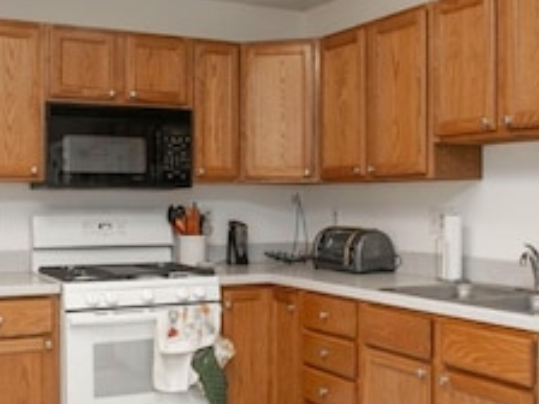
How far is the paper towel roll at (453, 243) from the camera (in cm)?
337.9
